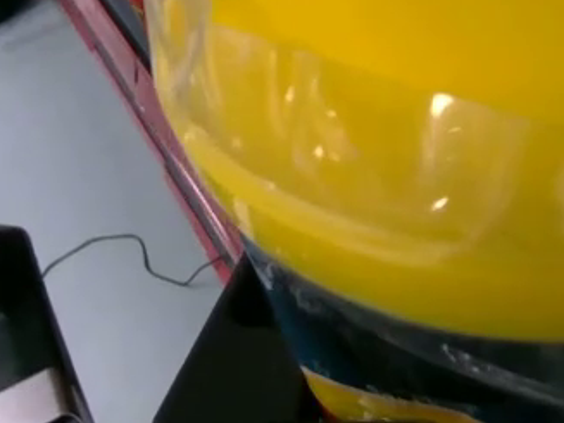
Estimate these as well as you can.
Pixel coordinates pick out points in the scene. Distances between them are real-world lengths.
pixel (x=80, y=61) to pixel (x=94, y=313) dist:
1.137 meters
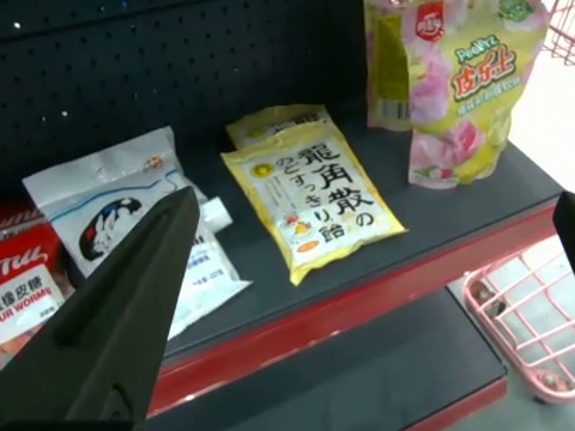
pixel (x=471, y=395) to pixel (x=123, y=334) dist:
0.791 meters
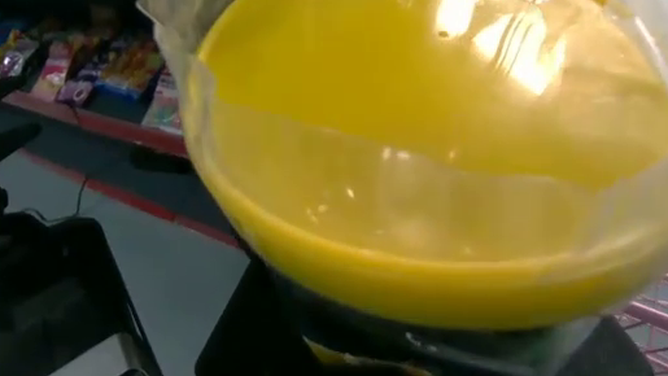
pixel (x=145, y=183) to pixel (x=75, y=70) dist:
0.420 meters
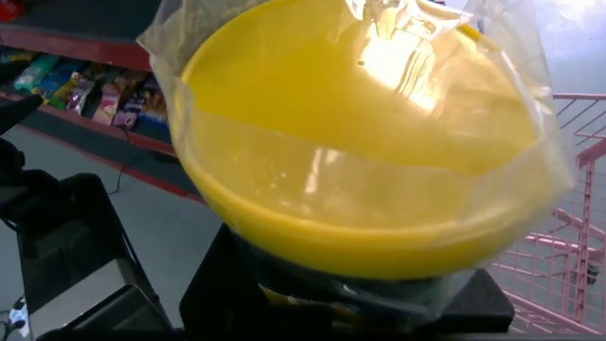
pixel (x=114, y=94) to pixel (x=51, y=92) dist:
0.367 meters
